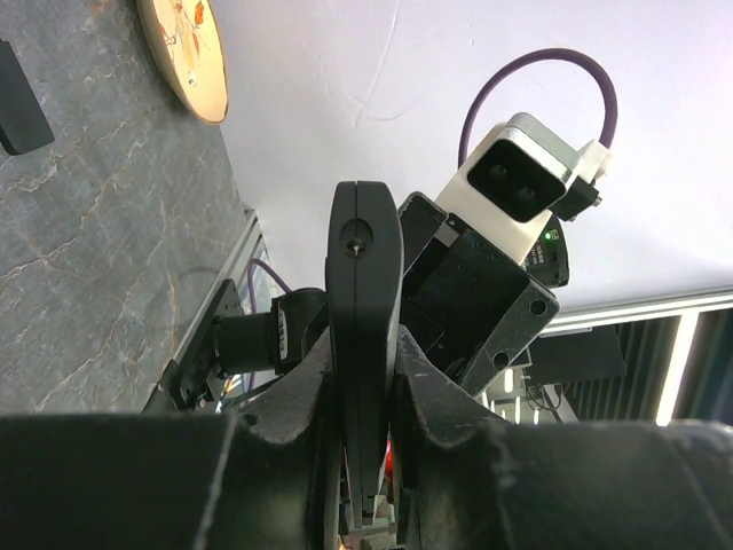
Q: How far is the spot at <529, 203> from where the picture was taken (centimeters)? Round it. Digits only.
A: 23
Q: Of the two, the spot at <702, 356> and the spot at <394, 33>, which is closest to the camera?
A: spot at <394, 33>
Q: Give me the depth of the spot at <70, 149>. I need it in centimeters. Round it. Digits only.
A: 30
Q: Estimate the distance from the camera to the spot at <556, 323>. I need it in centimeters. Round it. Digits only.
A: 84
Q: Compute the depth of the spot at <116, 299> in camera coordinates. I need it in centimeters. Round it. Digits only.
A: 33
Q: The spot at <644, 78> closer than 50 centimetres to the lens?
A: No
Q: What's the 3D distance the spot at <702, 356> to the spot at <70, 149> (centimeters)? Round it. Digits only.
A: 332
